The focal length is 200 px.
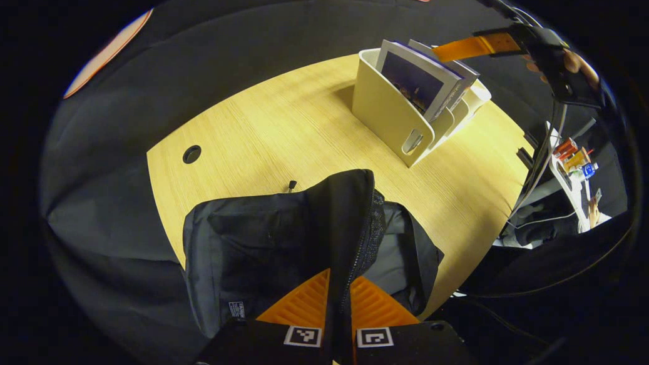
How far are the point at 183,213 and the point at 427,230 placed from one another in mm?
532

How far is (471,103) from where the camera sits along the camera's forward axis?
0.396 m

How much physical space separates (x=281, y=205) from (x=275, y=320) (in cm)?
26.1

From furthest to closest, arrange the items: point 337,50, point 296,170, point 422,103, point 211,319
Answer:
1. point 337,50
2. point 296,170
3. point 422,103
4. point 211,319

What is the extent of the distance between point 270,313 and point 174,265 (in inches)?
32.11

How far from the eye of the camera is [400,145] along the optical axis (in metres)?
0.403

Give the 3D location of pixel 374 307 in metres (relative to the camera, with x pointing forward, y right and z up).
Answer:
(0.085, 0.026, -0.075)

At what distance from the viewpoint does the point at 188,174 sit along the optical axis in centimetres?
40.6

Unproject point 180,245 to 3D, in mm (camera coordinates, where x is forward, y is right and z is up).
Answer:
(330, -314, -146)

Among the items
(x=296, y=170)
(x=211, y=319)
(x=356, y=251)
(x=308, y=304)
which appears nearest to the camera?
(x=308, y=304)

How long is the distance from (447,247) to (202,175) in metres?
0.574

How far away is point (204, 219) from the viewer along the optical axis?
11.64 inches

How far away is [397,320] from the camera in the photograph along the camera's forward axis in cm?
7.1

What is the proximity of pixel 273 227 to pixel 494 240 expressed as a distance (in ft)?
1.673

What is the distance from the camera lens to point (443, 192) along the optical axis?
1.308 feet

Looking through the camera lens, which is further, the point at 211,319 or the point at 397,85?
the point at 397,85

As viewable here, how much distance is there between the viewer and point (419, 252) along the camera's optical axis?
297 mm

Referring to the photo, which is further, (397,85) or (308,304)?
(397,85)

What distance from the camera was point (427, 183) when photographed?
15.99 inches

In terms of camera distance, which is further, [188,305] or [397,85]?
[188,305]

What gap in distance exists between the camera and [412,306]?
0.272m

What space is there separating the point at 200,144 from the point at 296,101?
283 mm

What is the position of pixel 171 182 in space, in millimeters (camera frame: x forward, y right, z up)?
(397, -387, 8)
